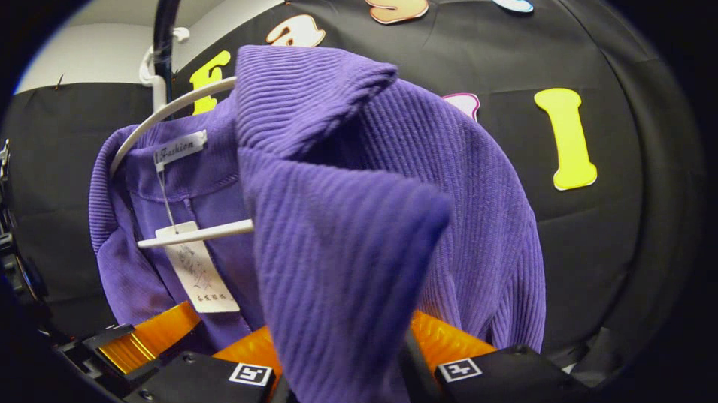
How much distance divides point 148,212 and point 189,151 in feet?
0.230

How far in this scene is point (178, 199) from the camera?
0.409 ft

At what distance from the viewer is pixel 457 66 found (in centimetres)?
47.9

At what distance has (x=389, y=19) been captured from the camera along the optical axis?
0.511 metres

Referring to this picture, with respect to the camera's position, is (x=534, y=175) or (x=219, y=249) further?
(x=534, y=175)

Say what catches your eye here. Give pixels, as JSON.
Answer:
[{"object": "white hanger", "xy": [196, 233]}, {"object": "dark rail", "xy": [166, 4]}]

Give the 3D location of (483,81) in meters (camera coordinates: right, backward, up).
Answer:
(0.308, -0.462, 0.330)

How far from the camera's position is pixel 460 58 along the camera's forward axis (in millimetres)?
473

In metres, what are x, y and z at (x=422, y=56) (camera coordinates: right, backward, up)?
(0.170, -0.505, 0.427)

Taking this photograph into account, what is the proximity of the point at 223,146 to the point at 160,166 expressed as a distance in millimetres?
61

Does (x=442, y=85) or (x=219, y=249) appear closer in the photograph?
(x=219, y=249)

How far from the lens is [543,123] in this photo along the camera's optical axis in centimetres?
41.8

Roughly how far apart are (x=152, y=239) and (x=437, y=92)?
605 mm

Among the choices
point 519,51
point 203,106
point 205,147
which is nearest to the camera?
point 205,147

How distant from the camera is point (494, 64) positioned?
44.6cm

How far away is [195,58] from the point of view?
30.43 inches

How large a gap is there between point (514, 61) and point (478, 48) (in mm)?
106

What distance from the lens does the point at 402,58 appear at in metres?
0.521
